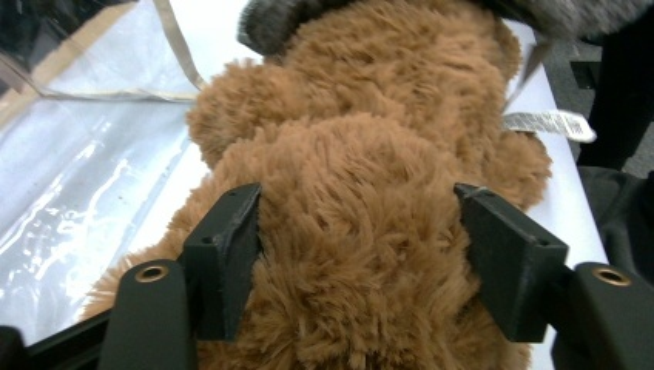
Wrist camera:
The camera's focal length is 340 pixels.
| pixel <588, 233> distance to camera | 19.5 centimetres. |
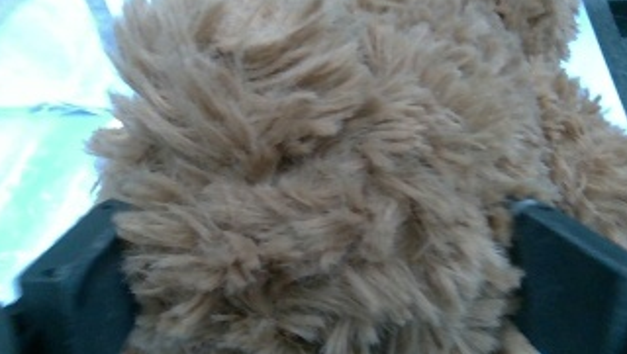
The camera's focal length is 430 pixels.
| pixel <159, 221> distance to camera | 7.5 centimetres. |
